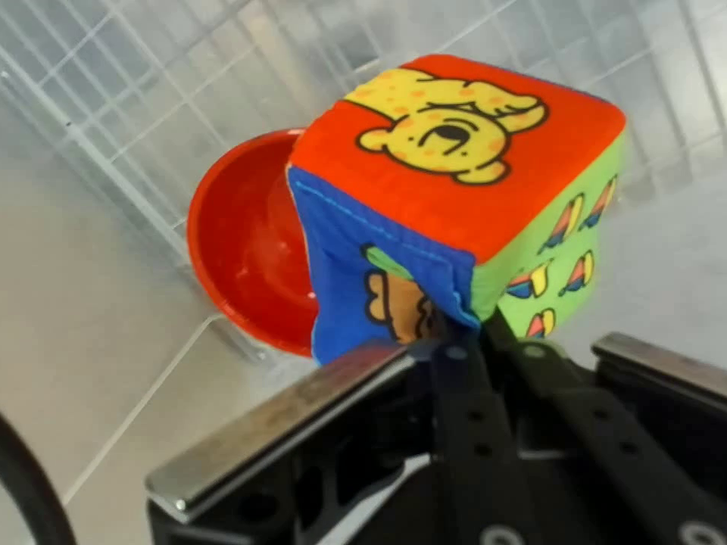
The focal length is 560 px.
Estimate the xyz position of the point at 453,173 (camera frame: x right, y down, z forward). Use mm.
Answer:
(22, -24, 137)

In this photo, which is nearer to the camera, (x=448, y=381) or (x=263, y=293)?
(x=448, y=381)

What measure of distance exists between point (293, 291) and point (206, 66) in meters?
0.149

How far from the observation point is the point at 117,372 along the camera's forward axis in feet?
1.177

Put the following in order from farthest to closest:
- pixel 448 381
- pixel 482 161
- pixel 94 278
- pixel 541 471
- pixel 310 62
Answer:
pixel 94 278
pixel 310 62
pixel 482 161
pixel 448 381
pixel 541 471

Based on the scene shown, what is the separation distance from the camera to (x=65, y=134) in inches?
14.62

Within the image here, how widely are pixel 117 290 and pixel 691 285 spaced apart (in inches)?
14.97

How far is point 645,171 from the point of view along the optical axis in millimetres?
323

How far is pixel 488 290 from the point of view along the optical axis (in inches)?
5.08

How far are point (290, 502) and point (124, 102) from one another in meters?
0.332

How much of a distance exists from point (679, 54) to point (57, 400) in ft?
1.278

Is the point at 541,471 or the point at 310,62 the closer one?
the point at 541,471

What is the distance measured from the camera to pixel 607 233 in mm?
350

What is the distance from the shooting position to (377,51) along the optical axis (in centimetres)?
31.0

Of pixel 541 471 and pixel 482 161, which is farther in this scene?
pixel 482 161

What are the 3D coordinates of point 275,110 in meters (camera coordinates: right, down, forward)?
(-0.054, -0.099, 0.340)

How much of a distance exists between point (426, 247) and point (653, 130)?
24.6 cm

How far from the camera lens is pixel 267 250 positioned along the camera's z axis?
374mm

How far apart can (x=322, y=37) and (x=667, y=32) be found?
0.589 ft

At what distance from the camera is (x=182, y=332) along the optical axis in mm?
411

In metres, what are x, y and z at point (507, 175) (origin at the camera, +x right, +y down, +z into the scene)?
(0.035, -0.024, 0.135)

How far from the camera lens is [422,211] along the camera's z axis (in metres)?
0.130

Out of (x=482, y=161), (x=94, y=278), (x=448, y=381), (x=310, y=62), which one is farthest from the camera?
(x=94, y=278)
